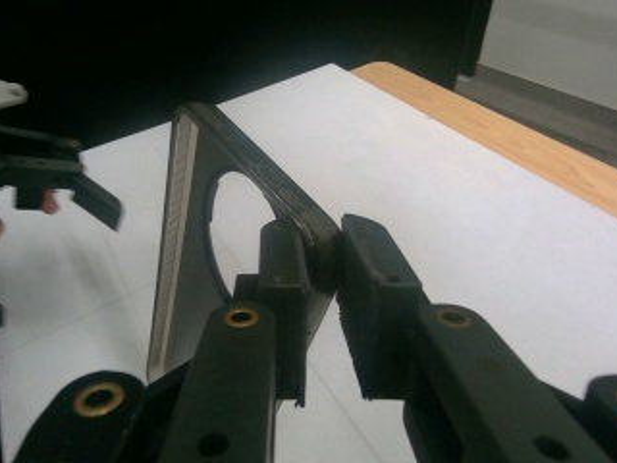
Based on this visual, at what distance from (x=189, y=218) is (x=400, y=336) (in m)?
0.11

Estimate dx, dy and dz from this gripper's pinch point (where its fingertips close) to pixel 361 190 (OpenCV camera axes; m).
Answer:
(0.051, -0.048, 0.314)

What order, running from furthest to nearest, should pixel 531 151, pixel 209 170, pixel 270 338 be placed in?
pixel 531 151, pixel 209 170, pixel 270 338

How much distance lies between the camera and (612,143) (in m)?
1.53

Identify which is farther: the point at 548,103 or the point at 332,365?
the point at 548,103

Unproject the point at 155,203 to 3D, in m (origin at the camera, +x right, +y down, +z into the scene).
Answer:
(-0.160, -0.029, 0.428)

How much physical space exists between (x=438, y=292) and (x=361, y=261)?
27.1cm

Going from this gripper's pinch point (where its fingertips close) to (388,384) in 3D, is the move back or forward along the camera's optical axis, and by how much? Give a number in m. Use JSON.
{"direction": "back", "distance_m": 0.033}

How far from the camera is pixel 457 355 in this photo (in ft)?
0.21

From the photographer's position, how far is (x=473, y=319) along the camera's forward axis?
0.237 ft

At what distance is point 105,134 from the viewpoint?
2.757ft

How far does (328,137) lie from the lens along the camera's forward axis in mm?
496

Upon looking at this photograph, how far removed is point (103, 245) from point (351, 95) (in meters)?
0.36

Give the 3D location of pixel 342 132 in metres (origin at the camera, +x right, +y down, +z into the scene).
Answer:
(0.039, -0.118, 0.503)

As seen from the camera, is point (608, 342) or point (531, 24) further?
point (531, 24)

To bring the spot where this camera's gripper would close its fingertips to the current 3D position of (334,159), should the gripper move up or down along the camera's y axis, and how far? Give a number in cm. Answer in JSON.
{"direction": "up", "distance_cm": 8.6}

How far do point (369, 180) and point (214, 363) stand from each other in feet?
1.29

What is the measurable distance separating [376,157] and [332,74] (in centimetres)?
20.6

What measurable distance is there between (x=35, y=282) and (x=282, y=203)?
35.3cm

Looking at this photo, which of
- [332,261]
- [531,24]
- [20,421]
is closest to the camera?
[332,261]

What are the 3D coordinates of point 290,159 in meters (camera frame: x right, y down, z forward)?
(-0.021, -0.081, 0.469)

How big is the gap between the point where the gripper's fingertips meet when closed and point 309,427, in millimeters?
194

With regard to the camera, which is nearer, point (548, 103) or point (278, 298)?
point (278, 298)

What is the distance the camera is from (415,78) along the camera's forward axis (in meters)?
0.63

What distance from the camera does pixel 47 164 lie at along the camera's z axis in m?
0.27

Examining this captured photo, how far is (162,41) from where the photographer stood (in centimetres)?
83.8

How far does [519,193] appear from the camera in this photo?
0.41 meters
